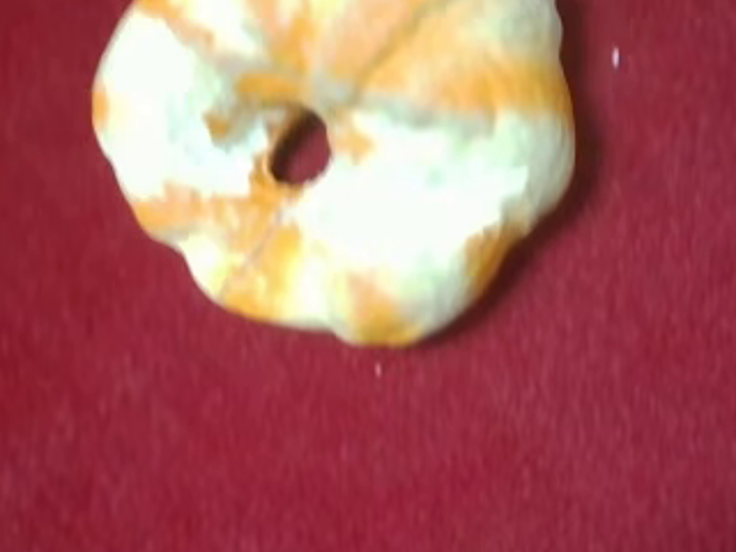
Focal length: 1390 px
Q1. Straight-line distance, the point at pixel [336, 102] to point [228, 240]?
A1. approx. 4.1 centimetres

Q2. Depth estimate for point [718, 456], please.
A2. approx. 31.6 centimetres

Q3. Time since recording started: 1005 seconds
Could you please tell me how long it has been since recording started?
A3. It has been 1005 seconds since recording started.

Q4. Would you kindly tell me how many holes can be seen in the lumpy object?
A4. Just one.

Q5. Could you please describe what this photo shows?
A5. A rounded, lumpy object with patches of white and orange rests on a plain red surface. It has a small hole through it, and its top edge is cut off by the frame. A few tiny pale specks are scattered on the surface around it.

